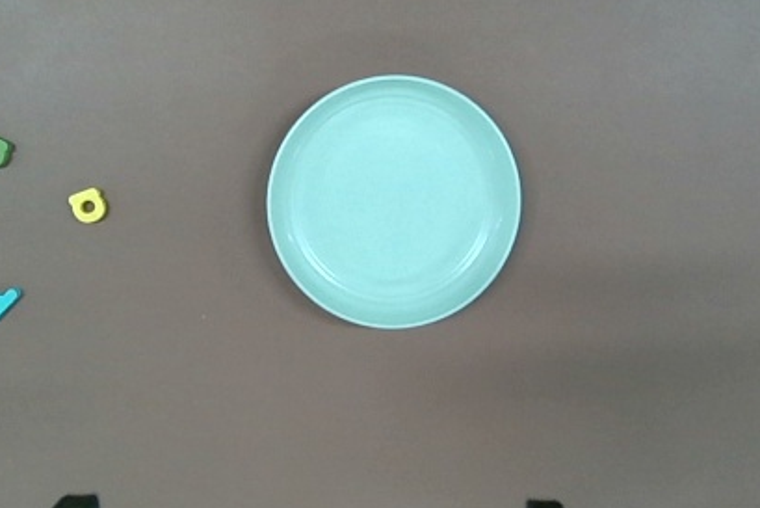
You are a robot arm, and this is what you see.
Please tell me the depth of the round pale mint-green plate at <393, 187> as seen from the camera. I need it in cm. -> Approximately 57.7 cm.
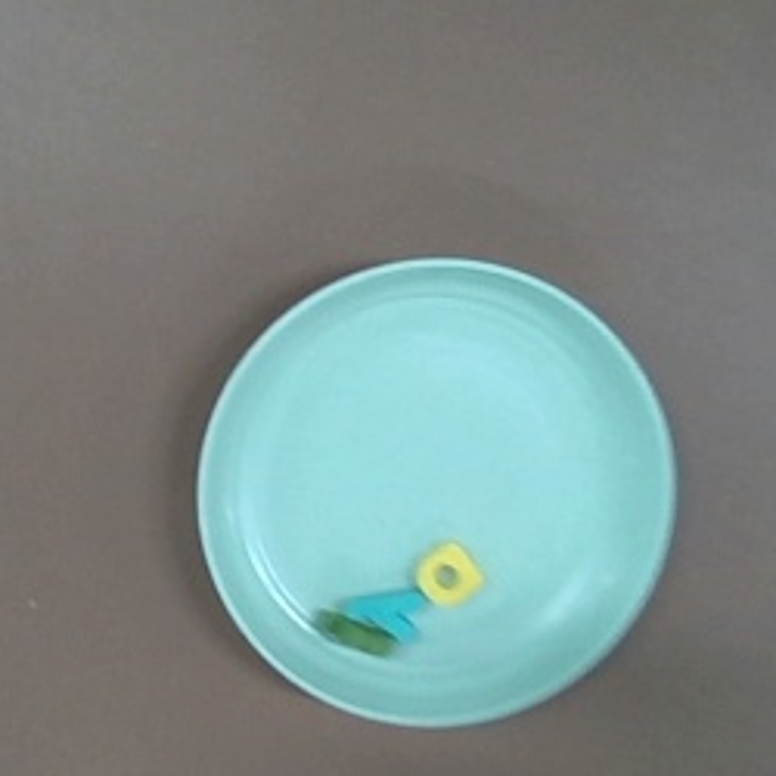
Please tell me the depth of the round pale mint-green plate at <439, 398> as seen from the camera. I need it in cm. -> Approximately 51.3 cm.
